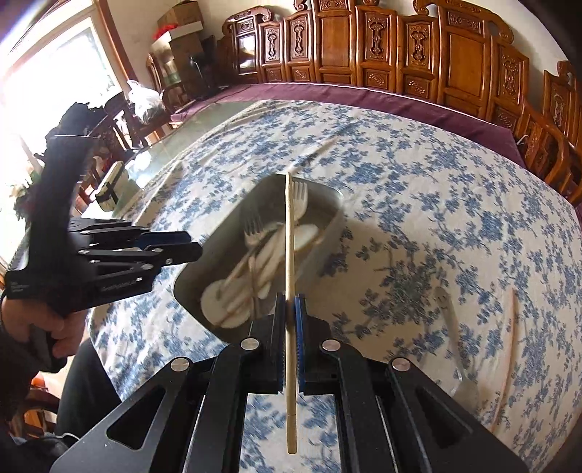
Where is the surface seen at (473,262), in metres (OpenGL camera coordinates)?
(0.240, -0.022, -0.219)

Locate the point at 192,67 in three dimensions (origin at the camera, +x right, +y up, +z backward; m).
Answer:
(-0.742, 1.351, -1.179)

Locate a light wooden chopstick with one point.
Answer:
(289,255)

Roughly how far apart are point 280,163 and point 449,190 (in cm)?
30.6

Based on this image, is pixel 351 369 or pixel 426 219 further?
pixel 426 219

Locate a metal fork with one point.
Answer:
[452,327]

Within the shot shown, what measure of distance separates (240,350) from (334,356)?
0.03 m

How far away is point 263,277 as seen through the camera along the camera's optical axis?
248mm

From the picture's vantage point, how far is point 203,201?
381 millimetres

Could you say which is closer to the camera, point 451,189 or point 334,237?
point 334,237

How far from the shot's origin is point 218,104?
2.516 ft

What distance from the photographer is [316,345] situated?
8.1 cm

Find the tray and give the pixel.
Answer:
(327, 226)

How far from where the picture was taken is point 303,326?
0.09 meters

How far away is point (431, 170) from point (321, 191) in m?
0.23

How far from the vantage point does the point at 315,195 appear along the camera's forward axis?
0.28 m

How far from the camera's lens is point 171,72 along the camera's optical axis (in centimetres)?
121.4

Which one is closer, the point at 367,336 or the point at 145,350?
the point at 367,336

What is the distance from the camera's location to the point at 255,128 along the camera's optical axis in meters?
0.52

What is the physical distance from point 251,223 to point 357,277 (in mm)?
144
